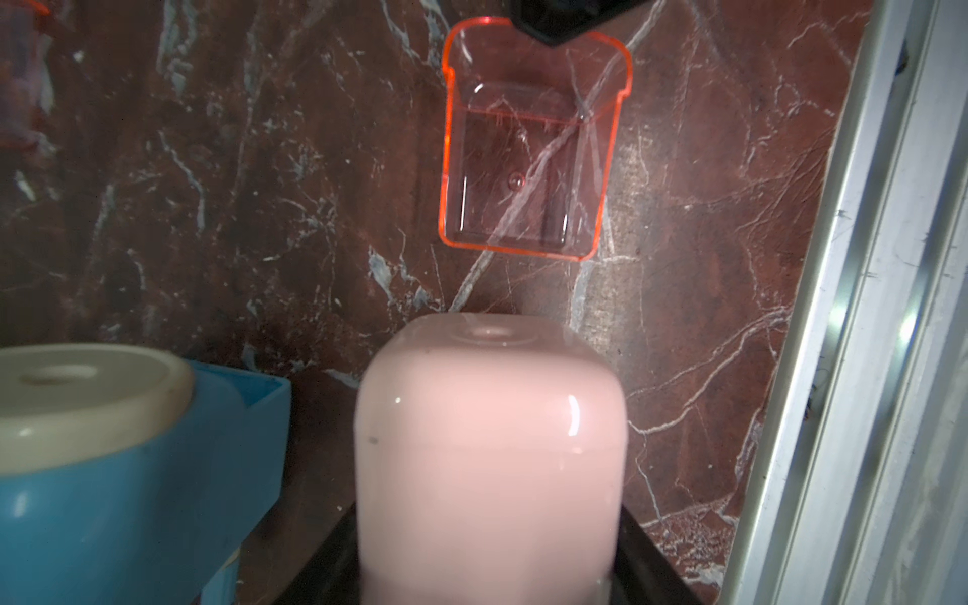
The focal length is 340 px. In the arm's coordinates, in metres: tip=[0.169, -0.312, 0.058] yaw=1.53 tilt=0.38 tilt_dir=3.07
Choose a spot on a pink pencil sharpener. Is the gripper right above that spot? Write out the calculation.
Pink pencil sharpener: at (490, 461)
Spot straight below the gripper: (482, 417)
Offset right in the picture ≈ 0.001 m
Offset up in the picture ≈ 0.025 m (measured parallel to the ground, though from here the point appears below the landing spot)
Picture right, in the arm's axes = (cos(yaw), sin(yaw)) = (cos(1.53), sin(1.53)) = (0.041, 0.999)
Picture up, in the arm's axes = (-sin(yaw), cos(yaw)) = (-0.999, 0.041)
Move = offset right × picture right + offset up × picture up = 0.001 × (0.041, 0.999) + 0.025 × (-0.999, 0.041) = (-0.025, 0.002) m
New position = tip + move = (0.169, -0.312) + (-0.025, 0.002) = (0.144, -0.310) m
Length of the move = √((-0.025)² + 0.002²) = 0.025 m
Lined up (within 0.02 m)? 0.025 ≥ 0.02, so no
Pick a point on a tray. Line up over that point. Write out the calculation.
Tray: at (529, 158)
Spot straight below the gripper: (482, 417)
Offset right in the picture ≈ 0.019 m
Offset up in the picture ≈ 0.098 m
Picture right, in the arm's axes = (cos(yaw), sin(yaw)) = (cos(1.53), sin(1.53)) = (0.041, 0.999)
Picture up, in the arm's axes = (-sin(yaw), cos(yaw)) = (-0.999, 0.041)
Move = offset right × picture right + offset up × picture up = 0.019 × (0.041, 0.999) + 0.098 × (-0.999, 0.041) = (-0.097, 0.023) m
New position = tip + move = (0.169, -0.312) + (-0.097, 0.023) = (0.072, -0.289) m
Length of the move = √((-0.097)² + 0.023²) = 0.100 m
Already lined up (within 0.02 m)? 0.100 ≥ 0.02, so no
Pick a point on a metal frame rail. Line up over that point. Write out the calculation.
Metal frame rail: at (863, 366)
Spot straight below the gripper: (482, 417)
Offset right in the picture ≈ 0.161 m
Offset up in the picture ≈ 0.020 m
Picture right, in the arm's axes = (cos(yaw), sin(yaw)) = (cos(1.53), sin(1.53)) = (0.041, 0.999)
Picture up, in the arm's axes = (-sin(yaw), cos(yaw)) = (-0.999, 0.041)
Move = offset right × picture right + offset up × picture up = 0.161 × (0.041, 0.999) + 0.020 × (-0.999, 0.041) = (-0.013, 0.162) m
New position = tip + move = (0.169, -0.312) + (-0.013, 0.162) = (0.156, -0.150) m
Length of the move = √((-0.013)² + 0.162²) = 0.163 m
Already lined up (within 0.02 m)? 0.163 ≥ 0.02, so no
